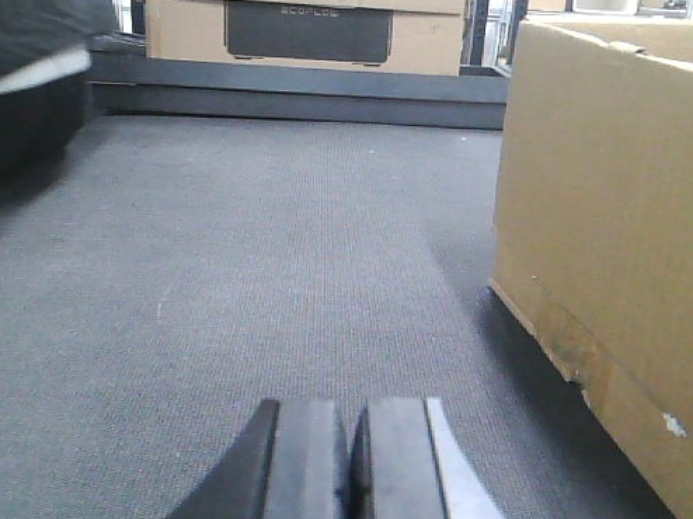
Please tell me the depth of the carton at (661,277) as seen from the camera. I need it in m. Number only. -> 0.316
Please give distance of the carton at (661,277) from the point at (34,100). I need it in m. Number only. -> 0.564
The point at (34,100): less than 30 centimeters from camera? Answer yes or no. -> no
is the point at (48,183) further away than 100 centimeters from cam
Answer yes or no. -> no
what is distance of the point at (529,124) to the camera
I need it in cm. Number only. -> 45.0
